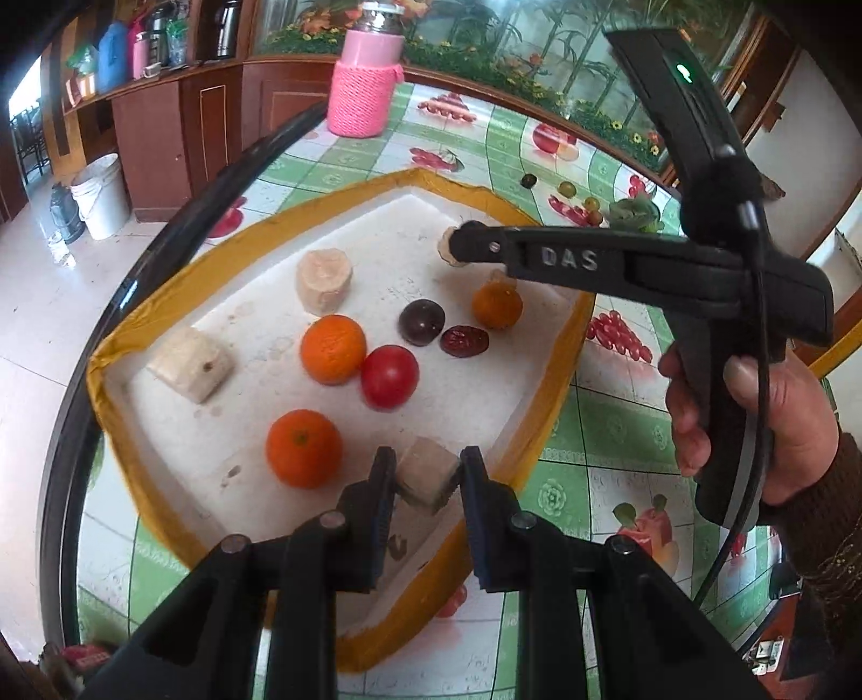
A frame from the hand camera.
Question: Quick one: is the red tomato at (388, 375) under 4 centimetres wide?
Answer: yes

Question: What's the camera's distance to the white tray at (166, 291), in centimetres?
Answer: around 13.0 centimetres

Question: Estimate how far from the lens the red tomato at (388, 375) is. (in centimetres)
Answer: around 15.6 centimetres

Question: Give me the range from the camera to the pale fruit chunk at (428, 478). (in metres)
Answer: around 0.104 metres

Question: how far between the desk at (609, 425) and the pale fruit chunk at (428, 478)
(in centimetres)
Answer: around 17.3 centimetres

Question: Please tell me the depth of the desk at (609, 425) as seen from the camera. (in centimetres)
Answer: around 21.3 centimetres

